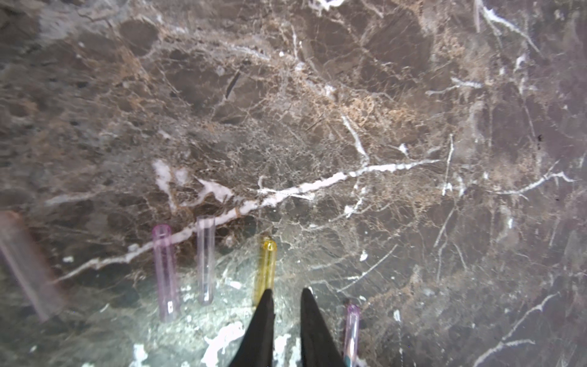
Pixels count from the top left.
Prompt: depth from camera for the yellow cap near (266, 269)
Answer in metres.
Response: about 0.136 metres

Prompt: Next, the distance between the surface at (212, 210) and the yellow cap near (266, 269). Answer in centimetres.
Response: about 5.1 centimetres

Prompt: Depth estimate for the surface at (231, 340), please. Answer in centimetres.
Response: about 13.0 centimetres

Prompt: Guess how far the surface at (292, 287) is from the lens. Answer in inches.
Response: about 5.6 inches

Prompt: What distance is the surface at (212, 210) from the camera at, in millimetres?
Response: about 122 millimetres

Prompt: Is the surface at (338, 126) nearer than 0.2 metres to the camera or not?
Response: yes

